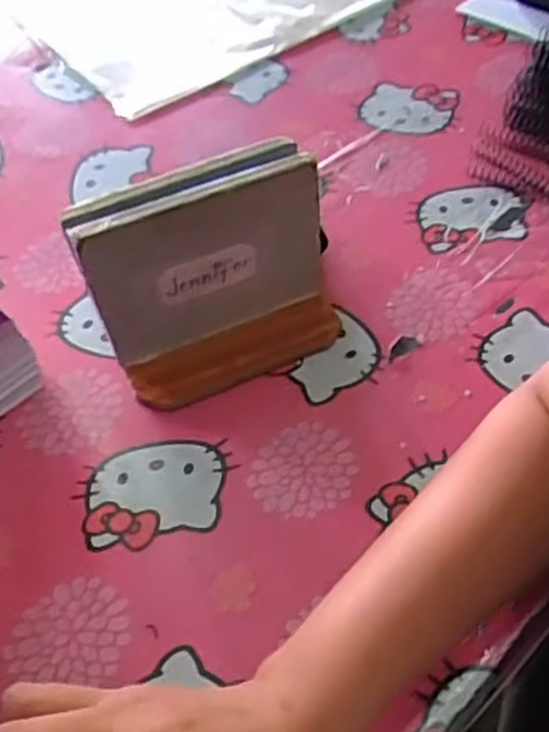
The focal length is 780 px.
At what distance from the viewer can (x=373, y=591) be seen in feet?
1.107

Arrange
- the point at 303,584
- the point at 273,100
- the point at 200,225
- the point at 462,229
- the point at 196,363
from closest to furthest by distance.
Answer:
the point at 303,584 < the point at 200,225 < the point at 196,363 < the point at 462,229 < the point at 273,100

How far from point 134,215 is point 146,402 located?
0.122m

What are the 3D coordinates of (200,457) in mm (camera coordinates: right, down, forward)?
(-46, 57, 492)

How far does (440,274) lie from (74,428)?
27.7cm

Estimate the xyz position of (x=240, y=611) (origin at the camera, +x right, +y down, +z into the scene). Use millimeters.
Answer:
(-19, 135, 425)

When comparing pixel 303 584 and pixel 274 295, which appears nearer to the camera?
pixel 303 584

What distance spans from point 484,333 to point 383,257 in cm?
9.9

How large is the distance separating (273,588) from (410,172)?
367 millimetres

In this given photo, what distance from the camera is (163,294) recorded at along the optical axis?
0.499m

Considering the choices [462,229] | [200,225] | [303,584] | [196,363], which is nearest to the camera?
[303,584]

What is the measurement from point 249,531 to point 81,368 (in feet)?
0.565

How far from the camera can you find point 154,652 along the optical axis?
417 mm

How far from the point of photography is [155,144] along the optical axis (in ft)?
2.257

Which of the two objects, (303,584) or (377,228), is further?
(377,228)

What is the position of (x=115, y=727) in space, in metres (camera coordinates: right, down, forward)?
(-0.053, 0.121, 0.259)

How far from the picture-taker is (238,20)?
2.589 feet

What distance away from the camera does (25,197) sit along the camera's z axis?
0.659 m

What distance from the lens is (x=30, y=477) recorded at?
49.4cm

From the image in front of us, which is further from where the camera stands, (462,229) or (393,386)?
(462,229)

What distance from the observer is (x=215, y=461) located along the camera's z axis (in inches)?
19.24

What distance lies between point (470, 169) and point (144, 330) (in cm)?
29.8

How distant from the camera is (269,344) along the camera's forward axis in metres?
0.531
